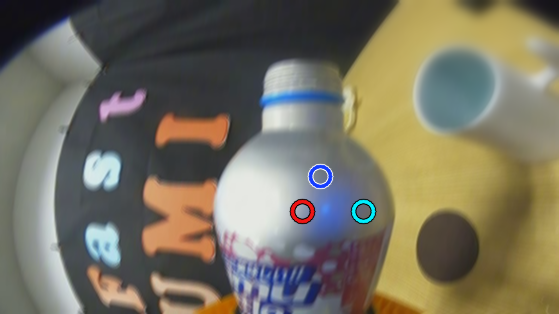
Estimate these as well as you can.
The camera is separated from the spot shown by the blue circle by 7.1 cm.
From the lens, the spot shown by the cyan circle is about 7.0 cm away.
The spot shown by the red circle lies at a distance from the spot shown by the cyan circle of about 1.9 cm.
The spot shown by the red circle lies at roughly 6.8 cm from the camera.
